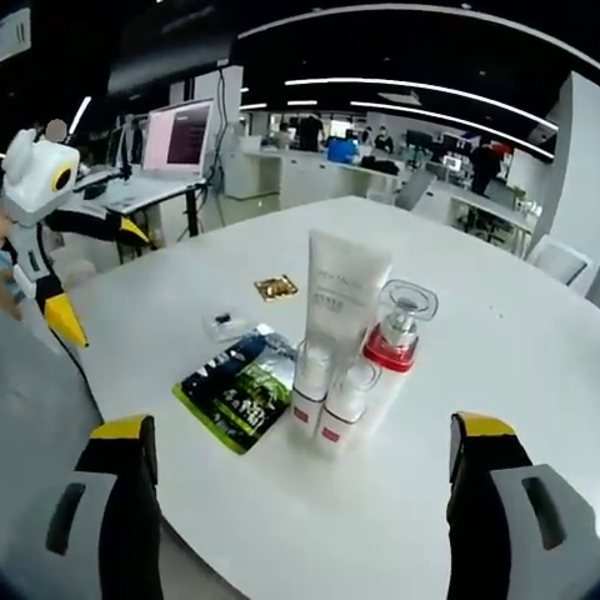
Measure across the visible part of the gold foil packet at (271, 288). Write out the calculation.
Actual size ≈ 6.5 cm
Opposite edges: (258, 292), (294, 284)
Size in the image = √((294 - 258)² + (292 - 284)²) = 37 px
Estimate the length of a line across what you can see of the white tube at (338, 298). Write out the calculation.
Actual size ≈ 5.1 cm
Opposite edges: (309, 289), (375, 311)
Size in the image = √((375 - 309)² + (311 - 289)²) = 70 px
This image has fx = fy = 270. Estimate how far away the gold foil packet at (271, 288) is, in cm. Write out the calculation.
Depth = focal length × actual size / size in the image = 270 × 6.5 / 37 = 47.4 cm
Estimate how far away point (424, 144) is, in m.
3.934
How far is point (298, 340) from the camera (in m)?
0.359
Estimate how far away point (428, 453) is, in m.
0.223
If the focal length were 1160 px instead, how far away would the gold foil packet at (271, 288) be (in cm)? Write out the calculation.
Depth = focal length × actual size / size in the image = 1160 × 6.5 / 37 = 203.8 cm
